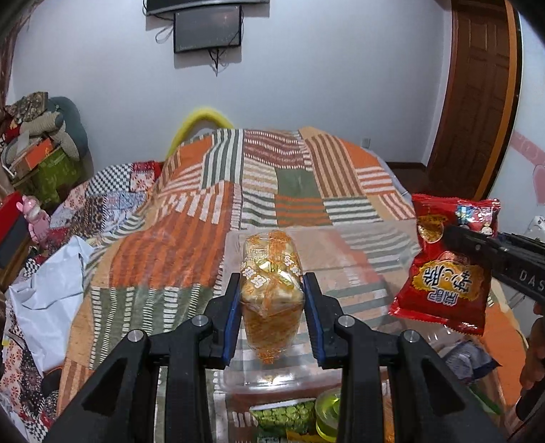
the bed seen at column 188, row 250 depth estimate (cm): 28.6
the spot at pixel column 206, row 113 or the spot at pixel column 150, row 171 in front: spot at pixel column 150, row 171
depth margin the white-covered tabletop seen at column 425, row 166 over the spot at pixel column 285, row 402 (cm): not in this picture
